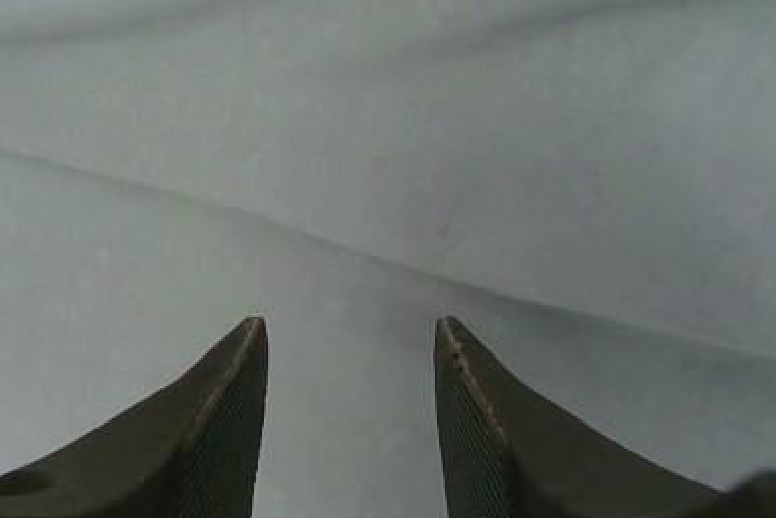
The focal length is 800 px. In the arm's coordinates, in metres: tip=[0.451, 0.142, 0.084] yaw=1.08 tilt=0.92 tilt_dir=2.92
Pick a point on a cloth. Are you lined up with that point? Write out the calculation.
Cloth: at (33, 137)
Where the gripper would land if lowered vertically: (438, 304)
Gap right in the picture ≈ -0.133 m
Gap up in the picture ≈ 0.050 m
Picture right, in the arm's axes = (cos(yaw), sin(yaw)) = (cos(1.08), sin(1.08)) = (0.471, 0.882)
Picture up, in the arm's axes = (-sin(yaw), cos(yaw)) = (-0.882, 0.471)
Move = gap right * picture right + gap up * picture up = -0.133 * (0.471, 0.882) + 0.050 * (-0.882, 0.471) = (-0.107, -0.094) m
Target = tip + move = (0.451, 0.142) + (-0.107, -0.094) = (0.344, 0.048) m
Length of the move = sqrt((-0.107)^2 + (-0.094)^2) = 0.142 m
Lined up (within 0.02 m)? 0.142 >= 0.02, so no
